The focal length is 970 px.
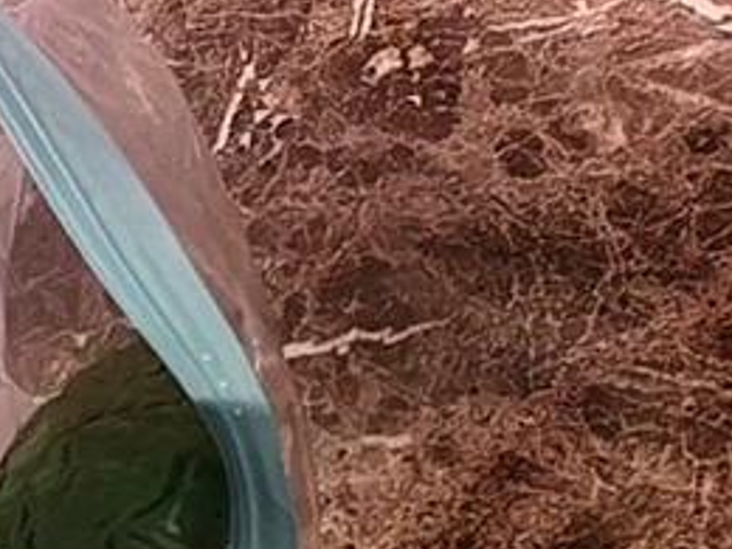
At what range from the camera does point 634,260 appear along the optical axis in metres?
0.25

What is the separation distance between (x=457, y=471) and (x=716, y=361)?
7.8 cm

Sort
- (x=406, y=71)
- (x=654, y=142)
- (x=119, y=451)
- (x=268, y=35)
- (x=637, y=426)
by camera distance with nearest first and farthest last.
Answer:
(x=119, y=451) → (x=637, y=426) → (x=654, y=142) → (x=406, y=71) → (x=268, y=35)

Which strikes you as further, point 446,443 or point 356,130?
point 356,130

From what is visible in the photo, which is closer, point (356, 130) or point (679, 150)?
point (679, 150)

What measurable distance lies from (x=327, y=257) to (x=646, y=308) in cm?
11.2

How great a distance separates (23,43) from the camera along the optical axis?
128mm

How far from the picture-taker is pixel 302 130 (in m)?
0.34

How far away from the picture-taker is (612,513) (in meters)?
0.23

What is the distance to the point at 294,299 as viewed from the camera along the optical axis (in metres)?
0.32

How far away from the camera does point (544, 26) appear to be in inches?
11.48

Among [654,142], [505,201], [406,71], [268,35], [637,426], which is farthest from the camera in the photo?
[268,35]

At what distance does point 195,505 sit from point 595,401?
0.15 meters

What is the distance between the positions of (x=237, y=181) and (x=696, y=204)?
173 mm

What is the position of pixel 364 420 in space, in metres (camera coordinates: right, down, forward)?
(0.000, 0.044, 0.288)

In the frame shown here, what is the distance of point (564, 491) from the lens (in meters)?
0.24

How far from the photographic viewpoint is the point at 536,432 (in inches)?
9.95

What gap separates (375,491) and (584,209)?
101mm

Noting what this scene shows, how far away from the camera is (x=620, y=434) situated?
23.8cm

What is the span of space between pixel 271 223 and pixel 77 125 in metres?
0.21

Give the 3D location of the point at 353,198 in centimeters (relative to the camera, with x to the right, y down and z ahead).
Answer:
(-0.4, -2.5, 31.7)

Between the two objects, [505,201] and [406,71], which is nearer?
[505,201]

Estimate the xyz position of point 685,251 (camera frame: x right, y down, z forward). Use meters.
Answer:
(0.083, -0.007, 0.243)
